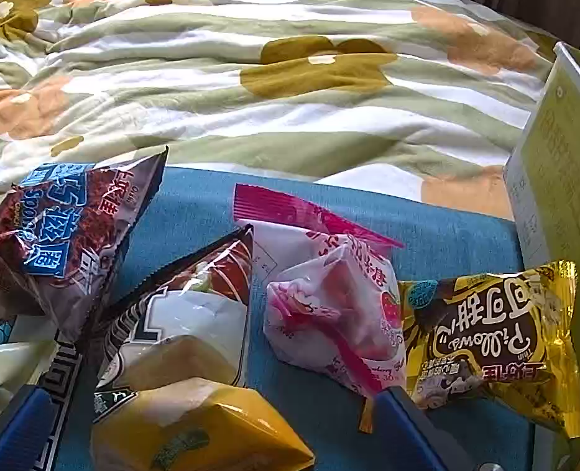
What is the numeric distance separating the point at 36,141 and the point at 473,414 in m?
0.701

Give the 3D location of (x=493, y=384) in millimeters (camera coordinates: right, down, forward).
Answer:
(87, 56, 132)

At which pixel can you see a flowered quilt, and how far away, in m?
(208, 68), 0.623 m

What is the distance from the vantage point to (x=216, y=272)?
13.8cm

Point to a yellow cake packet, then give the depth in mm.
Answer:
[202,448], 108 mm

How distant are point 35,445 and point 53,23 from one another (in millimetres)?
1004

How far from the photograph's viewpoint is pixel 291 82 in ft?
1.848

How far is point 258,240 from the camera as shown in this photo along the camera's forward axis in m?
0.178

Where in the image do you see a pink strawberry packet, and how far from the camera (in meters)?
(326, 317), 0.158 meters

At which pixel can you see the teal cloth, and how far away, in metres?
(457,255), 0.223 metres

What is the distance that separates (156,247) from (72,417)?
0.114 meters

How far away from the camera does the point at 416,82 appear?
1.908 ft

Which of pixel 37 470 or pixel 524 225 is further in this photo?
pixel 524 225

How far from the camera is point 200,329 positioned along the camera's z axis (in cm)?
12.3

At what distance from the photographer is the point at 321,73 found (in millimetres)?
570

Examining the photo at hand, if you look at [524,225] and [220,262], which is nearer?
[220,262]

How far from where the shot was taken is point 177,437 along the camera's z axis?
0.108m

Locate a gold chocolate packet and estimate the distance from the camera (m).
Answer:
(494, 343), 0.134 m

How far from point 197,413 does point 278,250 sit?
84mm

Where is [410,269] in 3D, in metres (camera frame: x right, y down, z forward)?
(0.071, 0.018, 0.216)

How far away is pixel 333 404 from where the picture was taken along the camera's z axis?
0.174 meters

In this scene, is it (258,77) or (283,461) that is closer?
(283,461)
